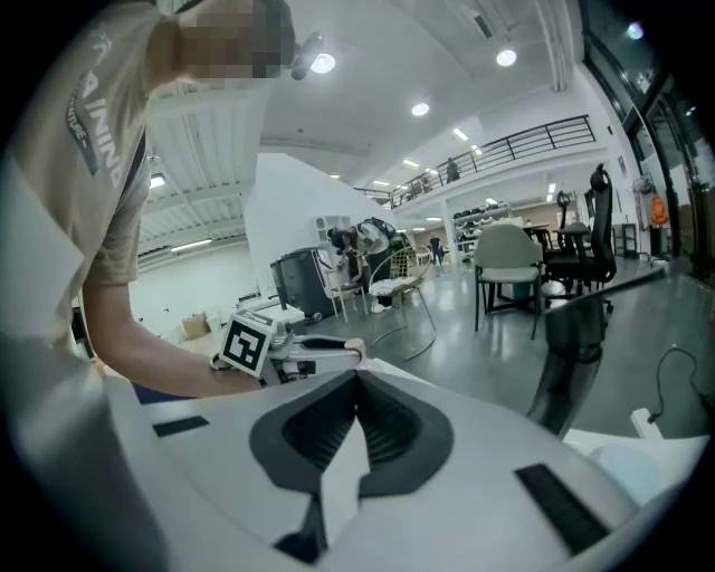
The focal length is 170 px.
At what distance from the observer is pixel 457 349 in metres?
1.069

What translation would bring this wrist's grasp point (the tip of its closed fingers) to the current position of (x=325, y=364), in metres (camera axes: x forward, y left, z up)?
(0.116, 0.041, -0.058)

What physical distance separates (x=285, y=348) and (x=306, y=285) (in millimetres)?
2133

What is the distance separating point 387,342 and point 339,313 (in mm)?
1226

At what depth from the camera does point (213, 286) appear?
164.44 inches

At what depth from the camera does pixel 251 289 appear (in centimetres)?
477.3

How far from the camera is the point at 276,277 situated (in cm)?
257.2

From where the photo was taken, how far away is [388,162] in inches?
247.95

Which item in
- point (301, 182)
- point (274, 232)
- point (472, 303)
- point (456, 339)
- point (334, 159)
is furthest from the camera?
point (334, 159)

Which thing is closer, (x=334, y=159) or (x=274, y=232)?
(x=274, y=232)

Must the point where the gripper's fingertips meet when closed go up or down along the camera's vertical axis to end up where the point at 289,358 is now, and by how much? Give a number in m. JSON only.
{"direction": "down", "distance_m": 0.044}

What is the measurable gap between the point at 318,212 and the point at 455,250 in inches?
175.99

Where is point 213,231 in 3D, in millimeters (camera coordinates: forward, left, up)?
(3494, 3793, 1419)

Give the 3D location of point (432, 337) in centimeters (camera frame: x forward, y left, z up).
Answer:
(130.6, -60.9, -43.0)

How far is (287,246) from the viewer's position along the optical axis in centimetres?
295.6

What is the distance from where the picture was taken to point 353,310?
2558 mm

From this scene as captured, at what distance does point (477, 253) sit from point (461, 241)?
16.437ft

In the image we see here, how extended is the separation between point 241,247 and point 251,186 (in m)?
3.185

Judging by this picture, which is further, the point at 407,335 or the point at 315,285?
the point at 315,285

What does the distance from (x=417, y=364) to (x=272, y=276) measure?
7.572 feet

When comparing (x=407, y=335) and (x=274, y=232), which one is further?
(x=274, y=232)

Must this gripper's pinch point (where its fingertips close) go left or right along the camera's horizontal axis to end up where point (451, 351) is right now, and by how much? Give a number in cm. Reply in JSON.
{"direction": "right", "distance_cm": 65.8}

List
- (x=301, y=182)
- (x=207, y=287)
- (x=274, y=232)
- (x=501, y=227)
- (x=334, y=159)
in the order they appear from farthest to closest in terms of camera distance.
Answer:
(x=334, y=159)
(x=207, y=287)
(x=301, y=182)
(x=274, y=232)
(x=501, y=227)

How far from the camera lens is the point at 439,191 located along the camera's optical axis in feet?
15.483

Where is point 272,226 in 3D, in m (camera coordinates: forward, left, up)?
(2.719, 1.554, 1.066)

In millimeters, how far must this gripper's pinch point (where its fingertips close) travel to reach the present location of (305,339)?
198

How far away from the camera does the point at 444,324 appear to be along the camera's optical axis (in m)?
1.486
